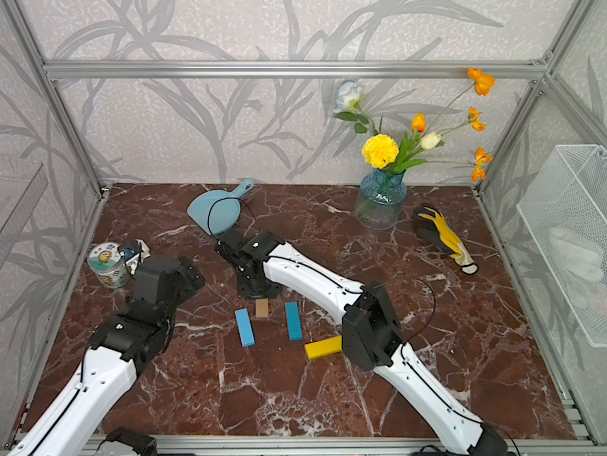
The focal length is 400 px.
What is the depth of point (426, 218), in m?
1.110
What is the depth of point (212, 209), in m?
0.848
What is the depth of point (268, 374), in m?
0.878
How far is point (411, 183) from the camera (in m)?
1.271
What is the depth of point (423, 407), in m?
0.657
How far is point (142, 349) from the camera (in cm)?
55.2
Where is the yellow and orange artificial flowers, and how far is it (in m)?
(382, 149), 0.890 m
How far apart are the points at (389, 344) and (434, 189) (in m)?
0.702
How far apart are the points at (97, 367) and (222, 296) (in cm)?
49.6
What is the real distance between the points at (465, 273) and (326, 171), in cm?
48.1
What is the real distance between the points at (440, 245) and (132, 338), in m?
0.824
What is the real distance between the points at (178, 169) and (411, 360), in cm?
85.7
